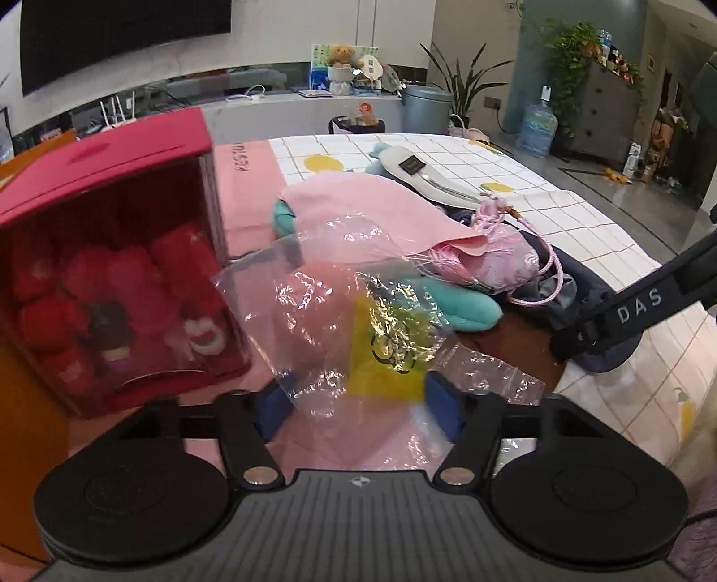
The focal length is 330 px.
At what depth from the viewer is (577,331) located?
0.524 ft

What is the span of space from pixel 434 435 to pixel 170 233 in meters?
0.133

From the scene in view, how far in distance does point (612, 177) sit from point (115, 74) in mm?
3540

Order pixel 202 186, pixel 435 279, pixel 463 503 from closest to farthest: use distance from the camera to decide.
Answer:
pixel 463 503
pixel 202 186
pixel 435 279

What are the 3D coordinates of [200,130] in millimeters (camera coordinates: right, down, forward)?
(-61, -65, 107)

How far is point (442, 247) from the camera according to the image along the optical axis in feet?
0.636

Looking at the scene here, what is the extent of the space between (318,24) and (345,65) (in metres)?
0.282

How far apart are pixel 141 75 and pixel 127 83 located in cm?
8.3

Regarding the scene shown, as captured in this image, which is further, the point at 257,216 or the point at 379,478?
the point at 257,216

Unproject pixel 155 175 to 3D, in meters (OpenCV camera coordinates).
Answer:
(-0.065, -0.039, 0.087)

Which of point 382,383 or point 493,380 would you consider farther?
point 493,380

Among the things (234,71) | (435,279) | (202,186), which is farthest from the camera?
(234,71)

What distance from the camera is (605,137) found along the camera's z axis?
2.063m

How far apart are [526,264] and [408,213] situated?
0.283 ft

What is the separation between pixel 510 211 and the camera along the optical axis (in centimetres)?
23.0

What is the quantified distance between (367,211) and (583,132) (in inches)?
110.17

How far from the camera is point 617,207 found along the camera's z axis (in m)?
1.616

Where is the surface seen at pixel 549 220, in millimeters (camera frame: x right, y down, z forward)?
(209, -85, 319)

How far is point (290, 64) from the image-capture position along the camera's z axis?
138.8 cm

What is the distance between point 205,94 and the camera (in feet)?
4.345

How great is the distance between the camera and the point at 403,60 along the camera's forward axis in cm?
155.1

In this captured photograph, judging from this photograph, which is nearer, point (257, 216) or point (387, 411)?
point (387, 411)

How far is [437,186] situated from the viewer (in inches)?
10.66
